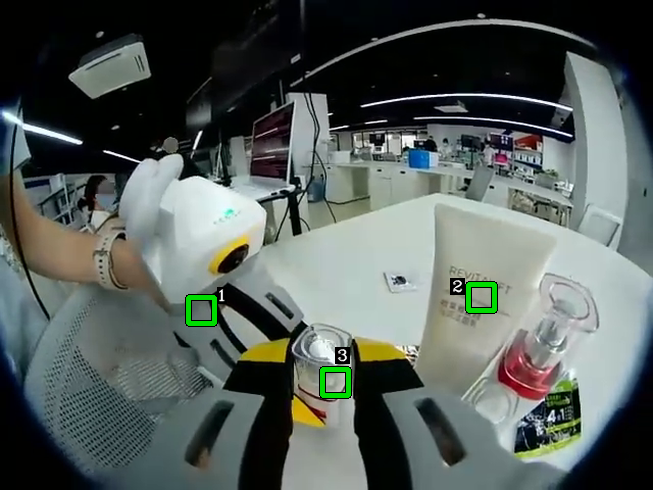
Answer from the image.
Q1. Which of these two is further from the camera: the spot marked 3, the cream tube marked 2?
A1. spot marked 3

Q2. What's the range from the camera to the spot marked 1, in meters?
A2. 0.116

